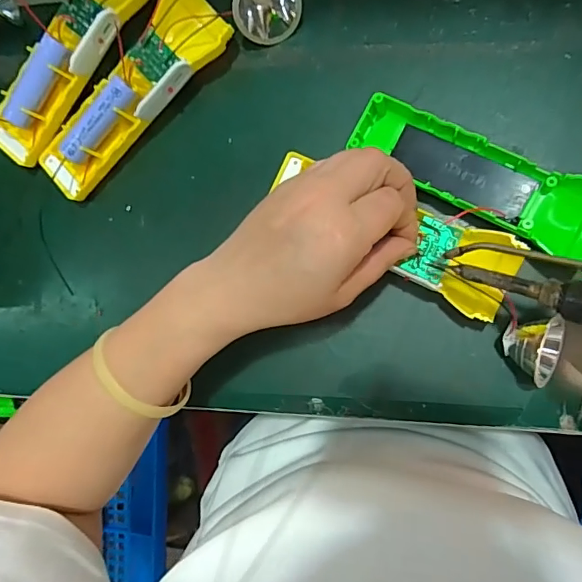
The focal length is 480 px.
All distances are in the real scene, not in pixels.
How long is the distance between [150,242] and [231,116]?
4.18 inches

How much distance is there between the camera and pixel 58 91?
370 mm

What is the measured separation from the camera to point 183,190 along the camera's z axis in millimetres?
358

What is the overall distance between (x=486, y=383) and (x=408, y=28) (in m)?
0.240

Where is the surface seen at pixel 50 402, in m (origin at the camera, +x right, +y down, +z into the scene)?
(-0.139, 0.066, 0.292)

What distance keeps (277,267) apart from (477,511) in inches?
6.37

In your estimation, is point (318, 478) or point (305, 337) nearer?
point (318, 478)

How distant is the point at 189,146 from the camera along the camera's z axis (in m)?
0.359

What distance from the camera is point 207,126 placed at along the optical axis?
357mm

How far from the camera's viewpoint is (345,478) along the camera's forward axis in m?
0.250

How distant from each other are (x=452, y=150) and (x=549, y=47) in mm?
88

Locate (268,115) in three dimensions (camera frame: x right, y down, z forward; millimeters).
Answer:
(-14, -121, 344)

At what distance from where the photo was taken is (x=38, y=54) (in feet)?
1.156

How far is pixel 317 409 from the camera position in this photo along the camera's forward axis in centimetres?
32.4

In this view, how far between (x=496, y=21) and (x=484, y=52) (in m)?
0.021

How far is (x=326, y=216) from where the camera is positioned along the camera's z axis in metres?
0.237

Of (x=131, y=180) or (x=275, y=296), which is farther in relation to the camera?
(x=131, y=180)

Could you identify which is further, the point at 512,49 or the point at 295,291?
the point at 512,49

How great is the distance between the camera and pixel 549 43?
0.300 meters

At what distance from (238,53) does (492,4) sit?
0.565ft

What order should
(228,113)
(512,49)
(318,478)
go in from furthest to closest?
(228,113) → (512,49) → (318,478)

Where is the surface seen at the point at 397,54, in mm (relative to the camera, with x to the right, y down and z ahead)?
(72, -158, 325)

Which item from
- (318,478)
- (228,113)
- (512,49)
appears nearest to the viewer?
(318,478)
